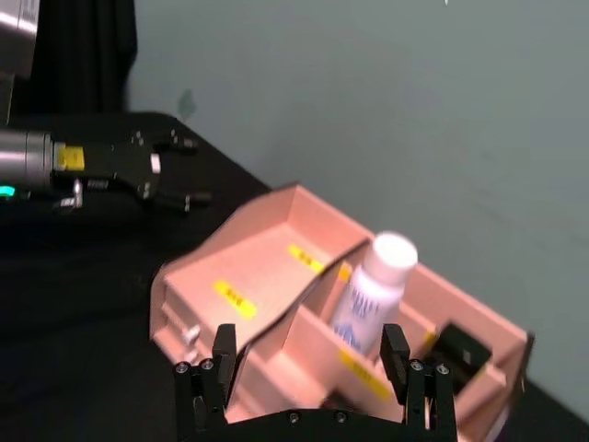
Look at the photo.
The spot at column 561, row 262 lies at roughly 16.3 in from the camera.
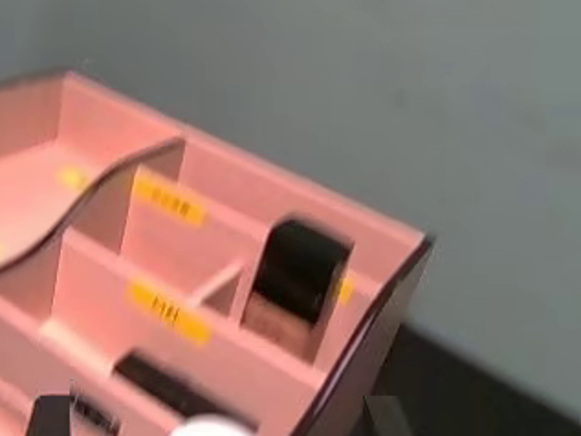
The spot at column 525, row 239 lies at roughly 21.8 in from the camera.
